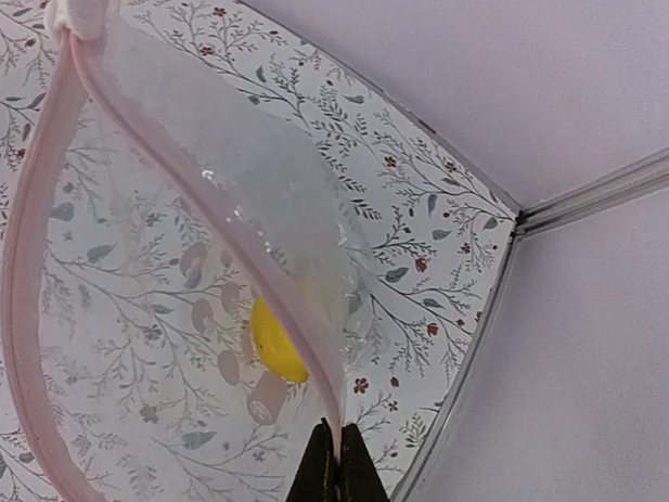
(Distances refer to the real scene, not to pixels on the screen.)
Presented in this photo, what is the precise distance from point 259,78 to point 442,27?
21.7 cm

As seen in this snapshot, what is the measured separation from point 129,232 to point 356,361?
25.5 centimetres

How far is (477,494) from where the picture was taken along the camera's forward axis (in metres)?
0.32

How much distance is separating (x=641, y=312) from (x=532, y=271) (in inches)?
7.76

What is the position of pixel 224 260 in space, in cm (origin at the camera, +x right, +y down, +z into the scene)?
(-10.3, 0.9, 33.8)

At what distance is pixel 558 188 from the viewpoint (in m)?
0.45

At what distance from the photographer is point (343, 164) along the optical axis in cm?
40.5

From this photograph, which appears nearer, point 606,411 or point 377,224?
point 606,411

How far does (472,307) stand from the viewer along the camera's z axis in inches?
16.75

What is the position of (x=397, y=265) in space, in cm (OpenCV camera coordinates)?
(6.9, 1.5, 40.1)

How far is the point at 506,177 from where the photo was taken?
48.3cm

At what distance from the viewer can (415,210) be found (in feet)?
1.40

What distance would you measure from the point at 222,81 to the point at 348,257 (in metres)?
0.24

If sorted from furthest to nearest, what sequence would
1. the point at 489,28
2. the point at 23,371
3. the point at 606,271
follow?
the point at 606,271, the point at 489,28, the point at 23,371

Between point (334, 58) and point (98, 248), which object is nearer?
point (98, 248)

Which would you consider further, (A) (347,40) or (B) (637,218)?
(A) (347,40)

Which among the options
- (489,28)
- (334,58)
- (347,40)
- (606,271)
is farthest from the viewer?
(334,58)

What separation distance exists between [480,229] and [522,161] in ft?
0.37

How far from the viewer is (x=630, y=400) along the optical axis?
236 mm

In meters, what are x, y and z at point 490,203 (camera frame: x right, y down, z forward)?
(0.215, -0.065, 0.475)

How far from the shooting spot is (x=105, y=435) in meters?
0.26

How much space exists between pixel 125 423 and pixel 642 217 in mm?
586

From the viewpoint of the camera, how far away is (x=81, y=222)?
0.29 metres
